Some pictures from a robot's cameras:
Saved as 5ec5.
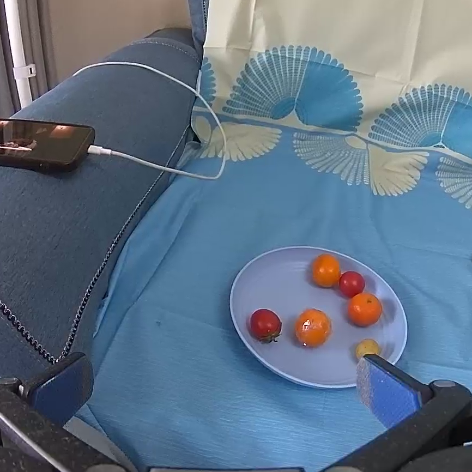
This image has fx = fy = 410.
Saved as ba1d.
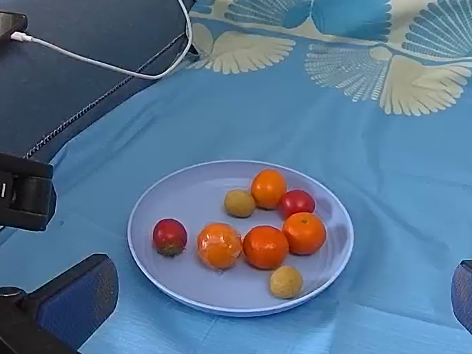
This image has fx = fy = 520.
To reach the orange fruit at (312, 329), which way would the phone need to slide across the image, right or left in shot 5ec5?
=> right
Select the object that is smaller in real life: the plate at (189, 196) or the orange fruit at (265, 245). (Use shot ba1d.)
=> the orange fruit
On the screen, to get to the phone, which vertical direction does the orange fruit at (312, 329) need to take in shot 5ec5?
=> up
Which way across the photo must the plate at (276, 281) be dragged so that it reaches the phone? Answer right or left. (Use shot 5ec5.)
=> left
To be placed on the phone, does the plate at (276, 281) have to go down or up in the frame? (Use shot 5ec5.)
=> up
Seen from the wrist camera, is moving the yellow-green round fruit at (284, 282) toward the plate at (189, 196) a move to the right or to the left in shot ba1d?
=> left
